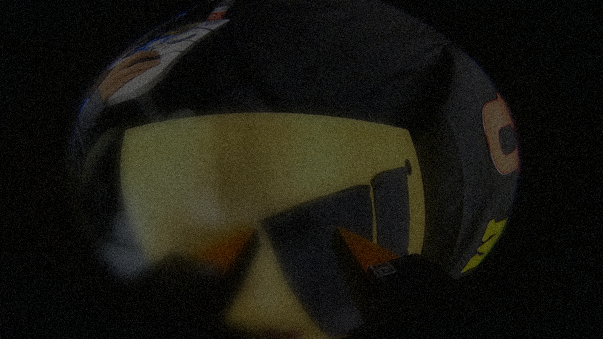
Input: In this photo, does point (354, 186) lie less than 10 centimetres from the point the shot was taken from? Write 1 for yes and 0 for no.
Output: 0
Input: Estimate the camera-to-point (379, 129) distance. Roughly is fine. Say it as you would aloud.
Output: thirty-four centimetres
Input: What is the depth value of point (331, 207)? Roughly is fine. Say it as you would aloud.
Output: twenty-two centimetres
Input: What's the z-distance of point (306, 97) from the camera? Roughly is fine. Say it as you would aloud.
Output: sixty-two centimetres
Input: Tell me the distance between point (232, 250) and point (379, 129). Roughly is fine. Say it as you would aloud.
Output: forty-one centimetres
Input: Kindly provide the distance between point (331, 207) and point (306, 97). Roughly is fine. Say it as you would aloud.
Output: sixty-one centimetres
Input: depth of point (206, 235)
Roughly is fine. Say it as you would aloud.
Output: fourteen centimetres
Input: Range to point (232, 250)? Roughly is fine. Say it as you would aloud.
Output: nine centimetres
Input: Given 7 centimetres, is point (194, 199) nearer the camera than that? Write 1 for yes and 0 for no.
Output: 0
